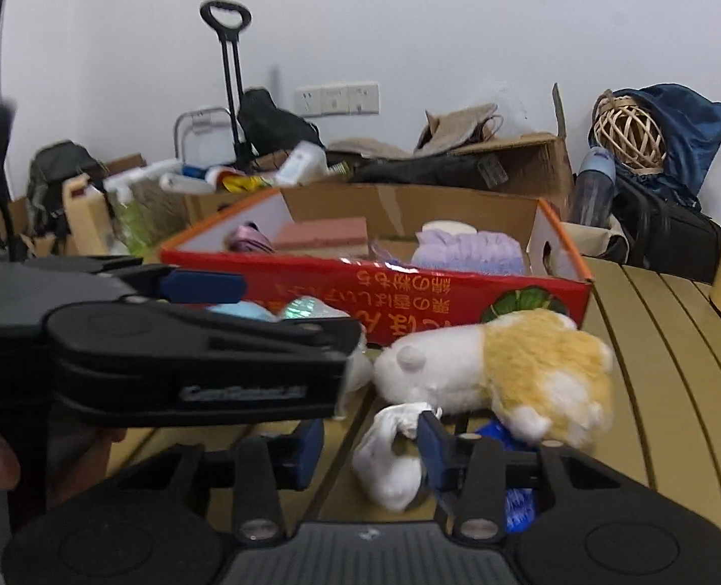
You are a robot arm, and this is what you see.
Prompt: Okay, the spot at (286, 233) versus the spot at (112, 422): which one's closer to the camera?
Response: The spot at (112, 422).

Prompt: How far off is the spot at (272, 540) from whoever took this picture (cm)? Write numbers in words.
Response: Five centimetres.

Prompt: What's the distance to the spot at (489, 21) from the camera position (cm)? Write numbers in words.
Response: Seventy-four centimetres.

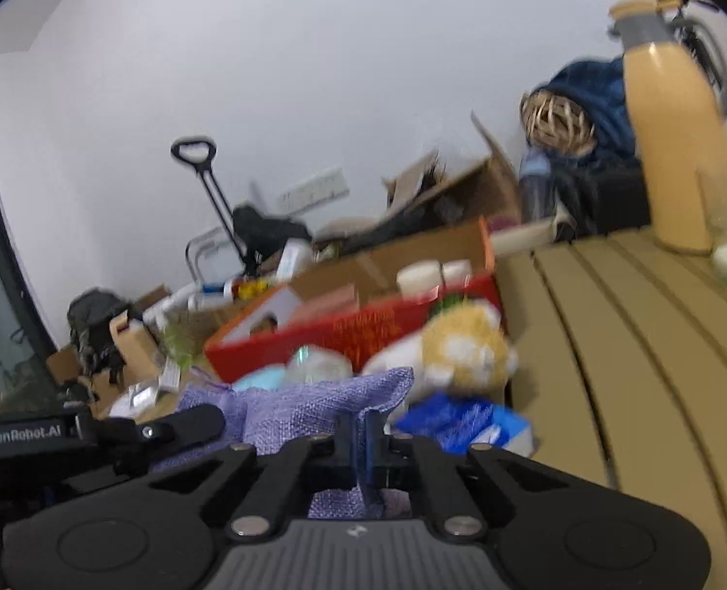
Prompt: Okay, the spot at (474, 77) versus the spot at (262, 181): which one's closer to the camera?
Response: The spot at (474, 77).

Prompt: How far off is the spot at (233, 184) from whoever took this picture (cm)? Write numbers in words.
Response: One hundred twenty-two centimetres.

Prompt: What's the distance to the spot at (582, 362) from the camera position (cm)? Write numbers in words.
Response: Twenty-three centimetres.

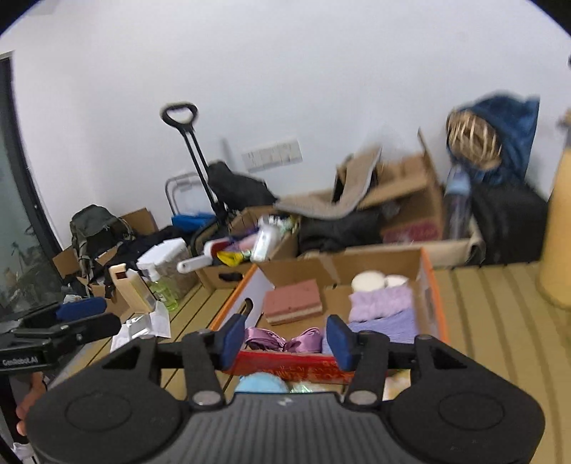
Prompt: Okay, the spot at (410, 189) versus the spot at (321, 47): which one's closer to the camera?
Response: The spot at (410, 189).

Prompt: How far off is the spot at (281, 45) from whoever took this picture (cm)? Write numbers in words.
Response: Seventy-six centimetres.

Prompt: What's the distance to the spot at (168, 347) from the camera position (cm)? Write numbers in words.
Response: Nine centimetres.

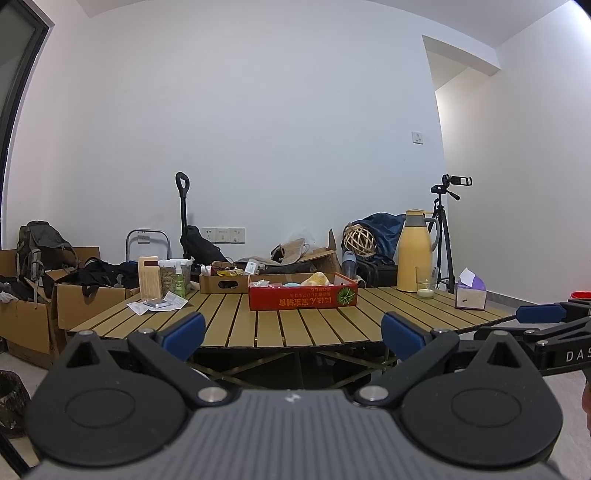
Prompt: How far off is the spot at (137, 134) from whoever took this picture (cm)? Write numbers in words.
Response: One hundred forty-four centimetres.

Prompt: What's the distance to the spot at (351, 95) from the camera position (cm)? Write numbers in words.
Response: One hundred sixty centimetres.

